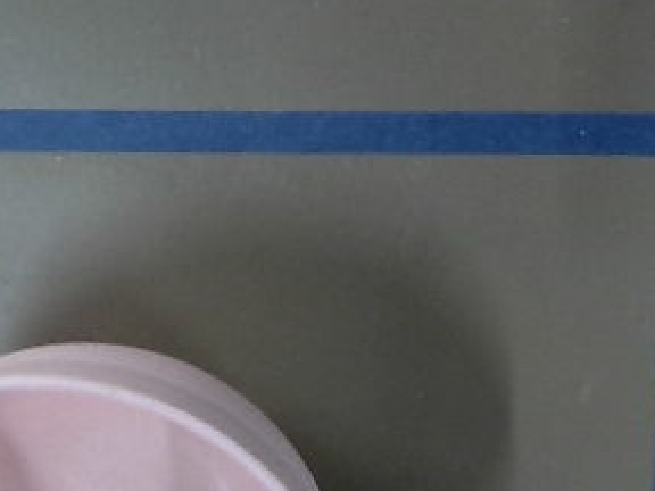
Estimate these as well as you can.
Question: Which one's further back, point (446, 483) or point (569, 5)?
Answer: Point (446, 483)

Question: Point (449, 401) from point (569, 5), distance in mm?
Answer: About 99mm

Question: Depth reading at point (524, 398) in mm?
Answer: About 256mm

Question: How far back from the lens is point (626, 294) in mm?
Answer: About 245mm

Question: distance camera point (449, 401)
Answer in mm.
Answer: About 258mm

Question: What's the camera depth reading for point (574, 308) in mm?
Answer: About 247mm

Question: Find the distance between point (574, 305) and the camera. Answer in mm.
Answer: About 247mm

